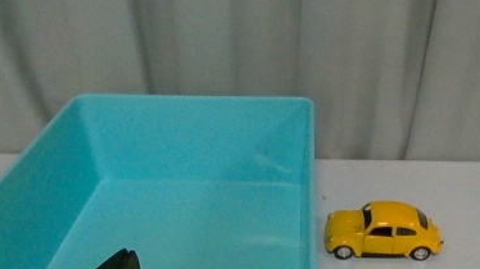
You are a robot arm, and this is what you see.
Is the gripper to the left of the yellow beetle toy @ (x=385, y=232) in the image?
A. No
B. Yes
B. Yes
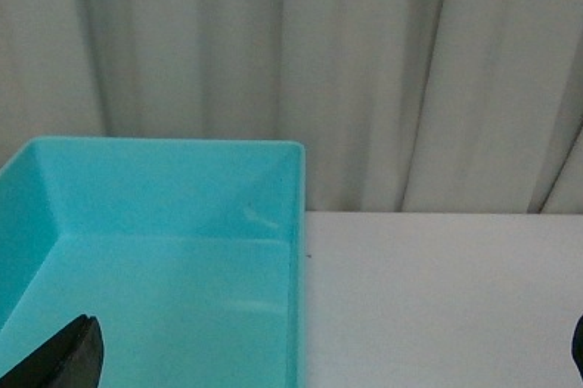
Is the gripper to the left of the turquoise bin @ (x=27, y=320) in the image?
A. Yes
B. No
B. No
